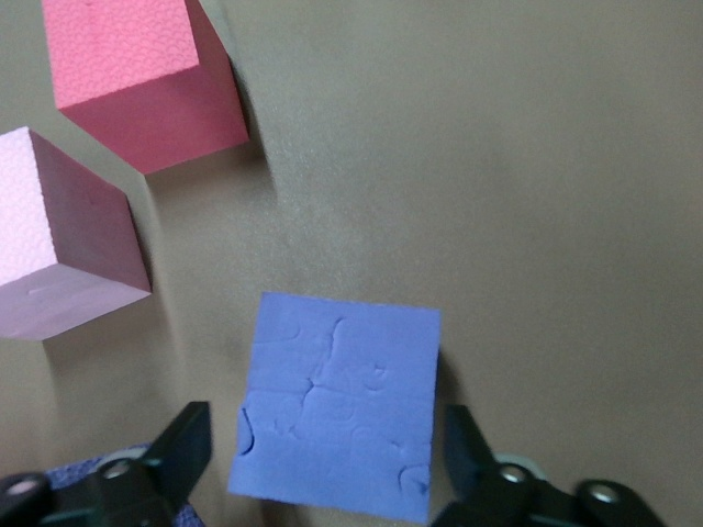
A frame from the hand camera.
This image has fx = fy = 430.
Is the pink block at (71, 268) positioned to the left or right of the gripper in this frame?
left

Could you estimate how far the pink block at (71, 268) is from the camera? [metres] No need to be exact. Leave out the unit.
0.15

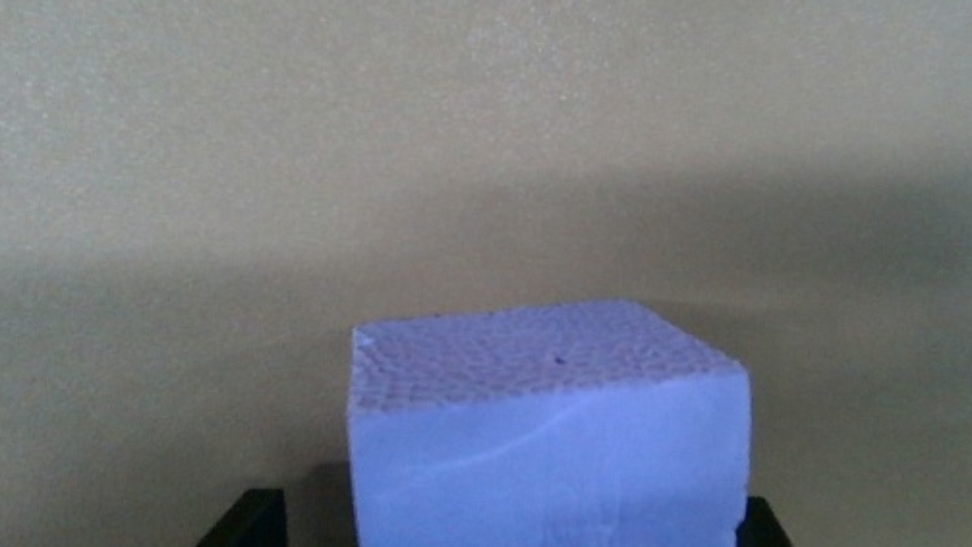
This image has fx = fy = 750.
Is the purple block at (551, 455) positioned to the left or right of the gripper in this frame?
right

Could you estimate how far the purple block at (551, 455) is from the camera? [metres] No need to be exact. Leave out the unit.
0.11

